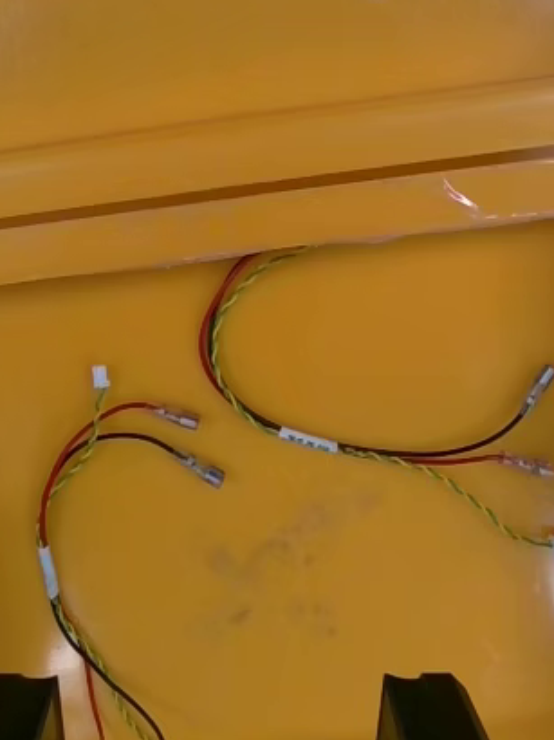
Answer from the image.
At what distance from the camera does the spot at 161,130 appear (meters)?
0.239 meters
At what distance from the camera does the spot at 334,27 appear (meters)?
0.236 meters
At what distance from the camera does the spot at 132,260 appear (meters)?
0.192 meters
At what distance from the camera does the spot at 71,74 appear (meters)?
0.235 meters
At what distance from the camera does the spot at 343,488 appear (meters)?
0.286 meters
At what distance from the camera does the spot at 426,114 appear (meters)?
0.187 meters
